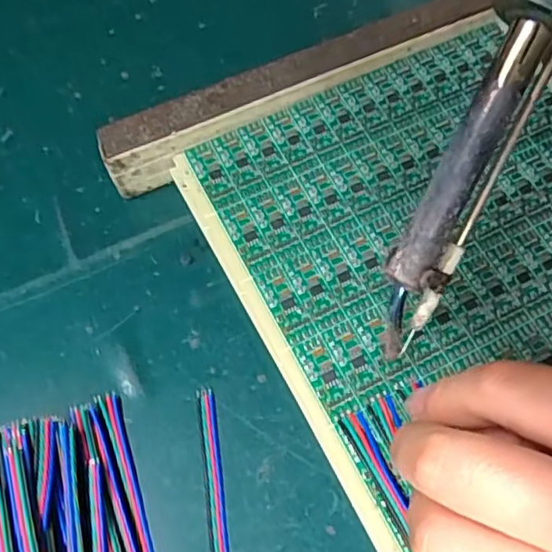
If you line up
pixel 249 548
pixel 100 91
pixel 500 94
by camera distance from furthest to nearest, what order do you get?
pixel 100 91 > pixel 249 548 > pixel 500 94

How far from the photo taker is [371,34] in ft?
0.909

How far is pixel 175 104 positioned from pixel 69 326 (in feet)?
0.326

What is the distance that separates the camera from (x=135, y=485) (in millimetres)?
219

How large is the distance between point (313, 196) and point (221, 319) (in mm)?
62

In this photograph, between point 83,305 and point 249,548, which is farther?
point 83,305

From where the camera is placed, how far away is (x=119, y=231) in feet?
0.895

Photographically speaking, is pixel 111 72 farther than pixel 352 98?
Yes

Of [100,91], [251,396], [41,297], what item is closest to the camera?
[251,396]

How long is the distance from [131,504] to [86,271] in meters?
0.098

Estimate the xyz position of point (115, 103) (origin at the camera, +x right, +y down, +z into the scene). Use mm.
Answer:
(-75, -81, 308)

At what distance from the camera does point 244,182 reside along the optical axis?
25.9cm

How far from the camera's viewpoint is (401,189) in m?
0.253

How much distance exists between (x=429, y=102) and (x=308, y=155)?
60 millimetres

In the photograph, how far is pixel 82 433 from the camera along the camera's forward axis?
0.734 ft

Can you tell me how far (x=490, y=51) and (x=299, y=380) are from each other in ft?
0.579

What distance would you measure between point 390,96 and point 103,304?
15.0cm

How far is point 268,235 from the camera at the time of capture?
0.247m

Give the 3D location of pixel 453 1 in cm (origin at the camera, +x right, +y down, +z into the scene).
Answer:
(8.0, -12.3, 28.6)

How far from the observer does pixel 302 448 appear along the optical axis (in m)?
0.224

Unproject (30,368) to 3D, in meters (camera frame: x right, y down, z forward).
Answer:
(-0.093, 0.036, 0.242)

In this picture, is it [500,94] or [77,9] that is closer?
[500,94]

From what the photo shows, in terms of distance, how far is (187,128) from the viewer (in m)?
0.262
